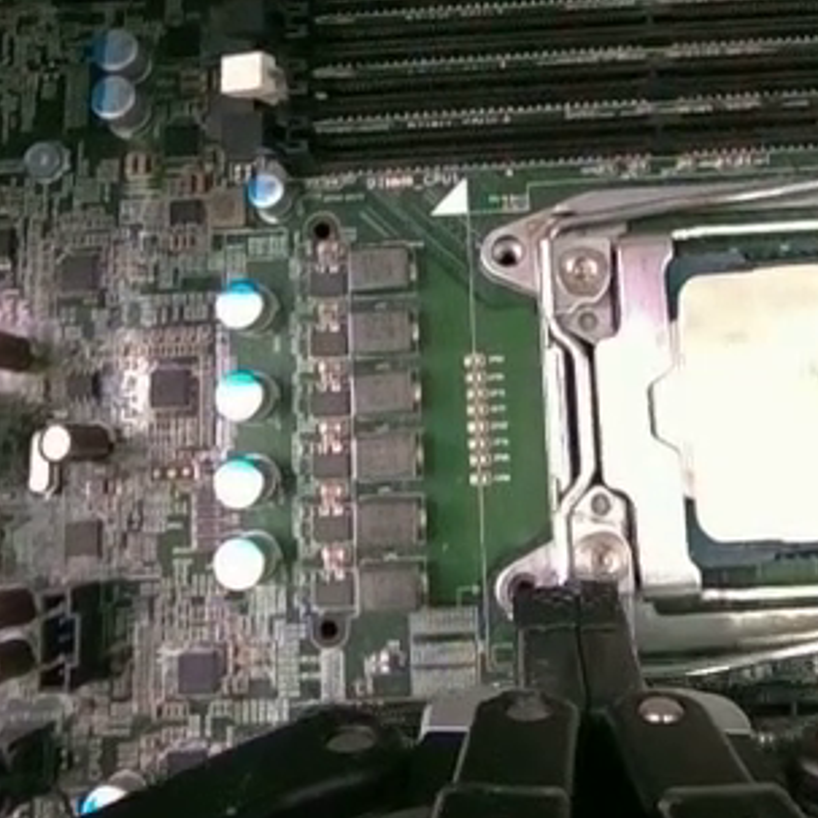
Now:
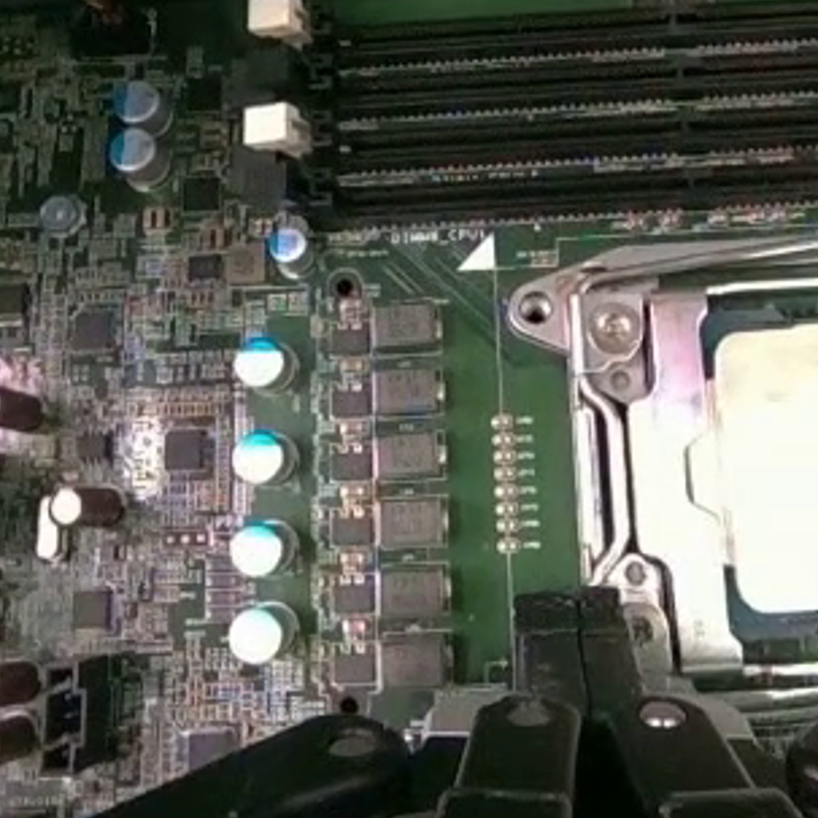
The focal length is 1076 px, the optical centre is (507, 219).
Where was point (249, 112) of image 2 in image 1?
[226, 60]
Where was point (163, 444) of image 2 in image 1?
[149, 382]
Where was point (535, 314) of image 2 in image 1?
[507, 257]
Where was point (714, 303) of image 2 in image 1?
[679, 247]
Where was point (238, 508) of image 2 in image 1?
[222, 444]
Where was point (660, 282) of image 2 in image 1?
[627, 226]
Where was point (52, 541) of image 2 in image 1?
[43, 475]
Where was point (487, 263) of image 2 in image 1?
[460, 207]
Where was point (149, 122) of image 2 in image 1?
[129, 70]
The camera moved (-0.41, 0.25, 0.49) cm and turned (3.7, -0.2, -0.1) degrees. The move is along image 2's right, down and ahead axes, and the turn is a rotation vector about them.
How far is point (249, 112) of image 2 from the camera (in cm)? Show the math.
In image 1: (226, 60)
Lens distortion: small
Corrected for the turn = (226, 60) rotated by (-3.7, 0.2, 0.1) degrees = (232, 130)
Parallax in y = 130 − 112 = 18 px
Pixels from centre = 130 − 219 = -89 px
Depth = (focal length × move down − pixels from centre × move ahead) / parallax = (1076 × 0.25 − (-89) × 0.49) / 18 = (269 − (-43.61)) / 18 = 312.61 / 18 = 17.4 cm
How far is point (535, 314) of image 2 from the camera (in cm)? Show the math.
In image 1: (507, 257)
Lens distortion: small
Corrected for the turn = (507, 257) rotated by (-3.7, 0.2, 0.1) degrees = (511, 327)
Parallax in x = 511 − 535 = -24 px
Pixels from centre = 511 − 507 = 4 px
Depth = (focal length × move right − pixels from centre × move ahead) / parallax = (1076 × (-0.41) − 4 × 0.49) / (-24) = (-441.16 − 1.96) / (-24) = -443.12 / (-24) = 18.5 cm
